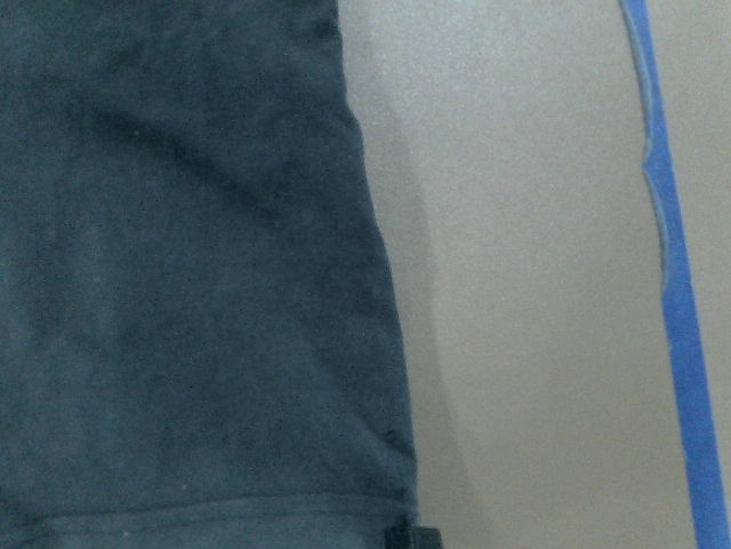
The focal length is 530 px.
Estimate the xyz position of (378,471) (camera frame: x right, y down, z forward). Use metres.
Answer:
(0.003, 0.058, 0.153)

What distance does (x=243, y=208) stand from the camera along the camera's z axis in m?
0.170

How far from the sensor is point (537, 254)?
0.542 ft

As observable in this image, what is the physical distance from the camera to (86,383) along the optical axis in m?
0.169

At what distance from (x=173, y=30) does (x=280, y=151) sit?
2.29 inches

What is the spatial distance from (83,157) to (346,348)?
0.110m

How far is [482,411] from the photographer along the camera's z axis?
0.534ft

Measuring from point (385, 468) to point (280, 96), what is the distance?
0.120 meters

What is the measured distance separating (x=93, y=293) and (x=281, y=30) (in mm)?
106

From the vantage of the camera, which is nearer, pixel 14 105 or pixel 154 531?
pixel 154 531

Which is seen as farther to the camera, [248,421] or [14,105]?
[14,105]

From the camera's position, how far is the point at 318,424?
0.158 meters

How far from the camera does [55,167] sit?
0.179 meters

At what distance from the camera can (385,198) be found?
171 mm

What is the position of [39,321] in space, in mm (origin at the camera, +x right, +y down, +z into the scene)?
(-108, 16, 174)

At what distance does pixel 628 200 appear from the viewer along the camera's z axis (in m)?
0.164

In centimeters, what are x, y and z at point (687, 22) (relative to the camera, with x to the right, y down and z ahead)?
(10.2, -8.0, 16.7)

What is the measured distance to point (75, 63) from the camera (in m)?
0.180

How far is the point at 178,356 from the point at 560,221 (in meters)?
0.128

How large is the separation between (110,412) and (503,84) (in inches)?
6.44
